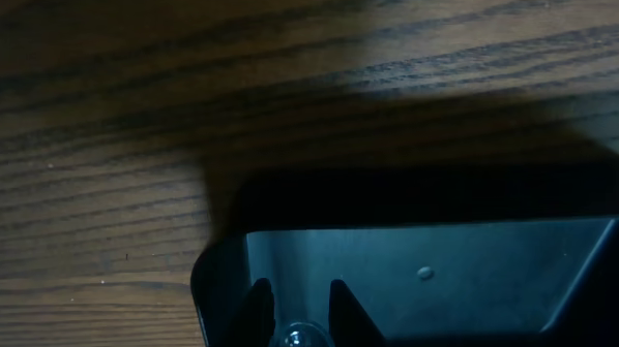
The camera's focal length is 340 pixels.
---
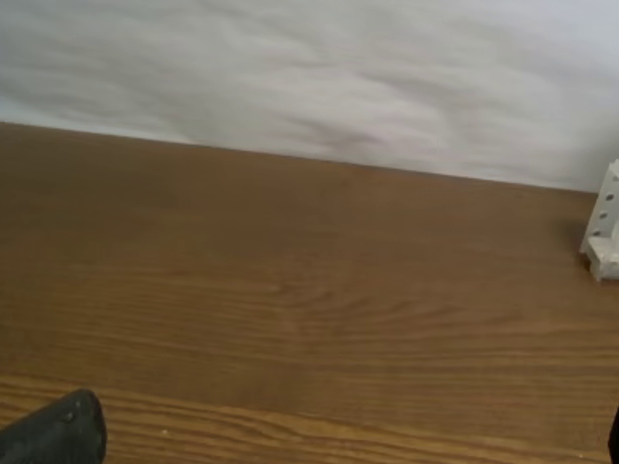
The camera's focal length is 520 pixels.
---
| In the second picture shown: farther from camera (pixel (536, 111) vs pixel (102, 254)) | Pixel (536, 111). |
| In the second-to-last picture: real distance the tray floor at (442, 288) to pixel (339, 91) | 111 mm. |
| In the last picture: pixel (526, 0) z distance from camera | 516 mm. |
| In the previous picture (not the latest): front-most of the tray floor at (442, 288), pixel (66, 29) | Pixel (66, 29). |
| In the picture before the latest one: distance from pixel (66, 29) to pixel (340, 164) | 96 mm. |
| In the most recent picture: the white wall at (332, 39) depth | 572 mm. |
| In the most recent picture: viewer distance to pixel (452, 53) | 555 mm. |
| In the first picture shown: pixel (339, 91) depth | 112 mm. |
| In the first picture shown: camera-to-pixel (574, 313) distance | 173 mm. |
